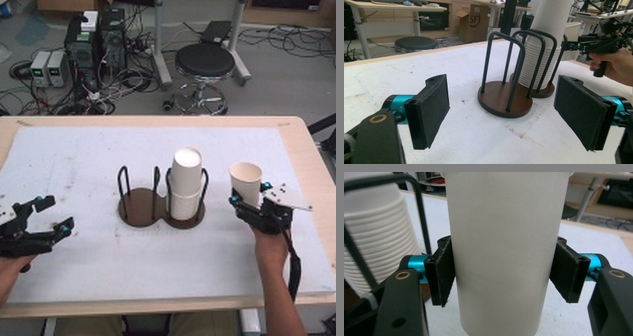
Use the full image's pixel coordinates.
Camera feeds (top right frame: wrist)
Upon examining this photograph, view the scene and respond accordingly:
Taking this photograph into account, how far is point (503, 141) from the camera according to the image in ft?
0.690

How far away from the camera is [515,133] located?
0.742 feet

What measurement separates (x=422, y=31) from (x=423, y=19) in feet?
0.636

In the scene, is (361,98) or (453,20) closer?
(361,98)

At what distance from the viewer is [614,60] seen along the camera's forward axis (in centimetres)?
34.8

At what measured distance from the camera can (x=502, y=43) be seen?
0.684 metres

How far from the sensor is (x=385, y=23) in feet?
5.621

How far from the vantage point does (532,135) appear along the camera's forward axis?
228 mm

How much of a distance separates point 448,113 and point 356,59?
1.943 m

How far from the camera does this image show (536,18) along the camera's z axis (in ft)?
0.937

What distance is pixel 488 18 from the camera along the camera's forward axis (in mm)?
2808

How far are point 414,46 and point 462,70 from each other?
0.863 meters

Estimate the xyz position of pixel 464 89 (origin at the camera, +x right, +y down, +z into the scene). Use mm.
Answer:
(-51, 15, 312)

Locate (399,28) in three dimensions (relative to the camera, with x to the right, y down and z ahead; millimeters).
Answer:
(-1102, -654, 1817)

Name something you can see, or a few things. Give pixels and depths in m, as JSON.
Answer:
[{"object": "holder", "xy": [504, 99], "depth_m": 0.281}]

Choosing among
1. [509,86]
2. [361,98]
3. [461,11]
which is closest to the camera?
[361,98]

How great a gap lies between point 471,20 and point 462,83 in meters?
2.588
